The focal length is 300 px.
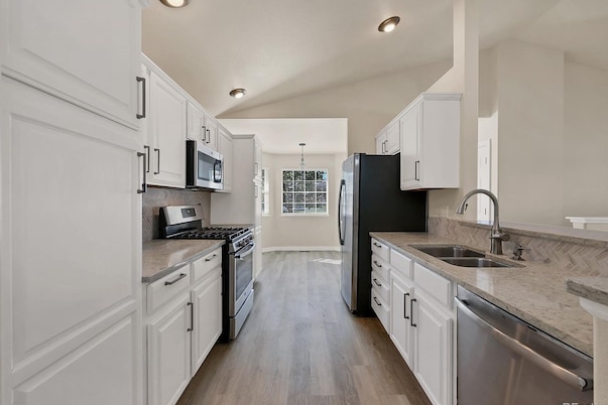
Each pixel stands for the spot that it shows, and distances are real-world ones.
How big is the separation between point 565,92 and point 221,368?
5.67m

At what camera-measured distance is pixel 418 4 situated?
107 inches

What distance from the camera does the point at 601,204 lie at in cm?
420

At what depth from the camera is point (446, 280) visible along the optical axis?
4.78 ft

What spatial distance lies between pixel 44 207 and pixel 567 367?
57.8 inches

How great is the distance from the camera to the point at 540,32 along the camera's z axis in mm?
3650

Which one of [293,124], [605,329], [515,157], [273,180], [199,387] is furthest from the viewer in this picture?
[273,180]

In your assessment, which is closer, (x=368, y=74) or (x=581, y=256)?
(x=581, y=256)

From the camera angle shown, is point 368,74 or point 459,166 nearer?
point 459,166

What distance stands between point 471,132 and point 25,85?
9.50 feet

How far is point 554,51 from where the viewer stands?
396cm

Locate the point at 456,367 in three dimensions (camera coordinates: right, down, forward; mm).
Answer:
(703, 760, 1366)

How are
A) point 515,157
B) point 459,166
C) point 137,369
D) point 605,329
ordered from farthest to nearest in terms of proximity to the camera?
point 515,157 → point 459,166 → point 137,369 → point 605,329

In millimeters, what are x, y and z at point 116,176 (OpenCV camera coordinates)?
(-700, -96, 1110)

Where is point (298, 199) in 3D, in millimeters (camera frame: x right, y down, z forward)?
(-125, -66, 7477)

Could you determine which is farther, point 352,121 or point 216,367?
point 352,121

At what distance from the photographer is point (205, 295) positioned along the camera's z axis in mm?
2057

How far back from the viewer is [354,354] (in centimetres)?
232

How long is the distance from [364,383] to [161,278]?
145 centimetres

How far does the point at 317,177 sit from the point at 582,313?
21.9 ft

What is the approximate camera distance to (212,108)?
3983mm

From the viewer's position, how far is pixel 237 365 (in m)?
2.16

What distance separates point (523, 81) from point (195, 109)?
4.20m
